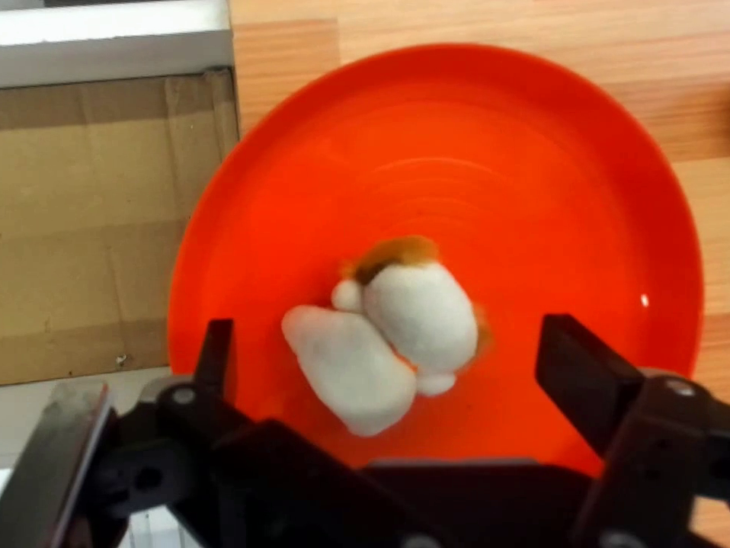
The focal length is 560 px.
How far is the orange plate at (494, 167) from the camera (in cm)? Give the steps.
Real span: about 17.9 cm
Edges: (180, 246), (701, 266)
Apparent span = sqrt((701 - 180)^2 + (266 - 246)^2) = 521 px
Distance from the camera = focal length * real span / apparent span = 560 * 17.9 / 521 = 19.2 cm
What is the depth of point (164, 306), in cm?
31.5
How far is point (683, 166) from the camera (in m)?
0.226
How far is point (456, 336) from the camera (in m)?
0.180
